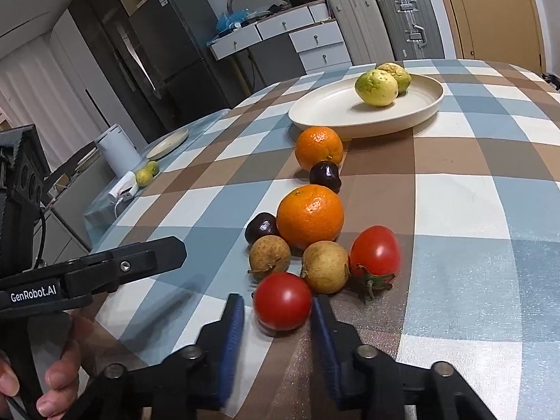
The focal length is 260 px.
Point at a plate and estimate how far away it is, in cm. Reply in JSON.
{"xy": [173, 140], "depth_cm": 94.4}
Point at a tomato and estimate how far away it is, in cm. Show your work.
Position in the image: (281, 301)
Edge pixels: (282, 272), (282, 330)
Size in pixels = 330 - 272 = 58 px
Physical size: about 2.9 cm
Distance = focal length * physical size / size in pixels = 260 * 2.9 / 58 = 13.0 cm
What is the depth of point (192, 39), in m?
1.54
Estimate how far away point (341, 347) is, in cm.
8.4
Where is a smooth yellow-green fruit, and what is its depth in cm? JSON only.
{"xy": [378, 88], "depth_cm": 24.8}
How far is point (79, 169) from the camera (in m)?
1.03
